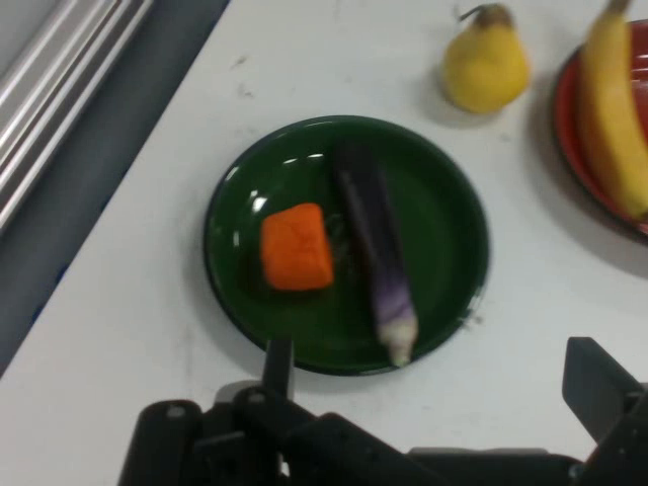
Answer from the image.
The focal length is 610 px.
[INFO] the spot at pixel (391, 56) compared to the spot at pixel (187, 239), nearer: the spot at pixel (187, 239)
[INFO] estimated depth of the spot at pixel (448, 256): 477 millimetres
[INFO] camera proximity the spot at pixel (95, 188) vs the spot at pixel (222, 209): the spot at pixel (222, 209)
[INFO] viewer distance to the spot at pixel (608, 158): 487 millimetres
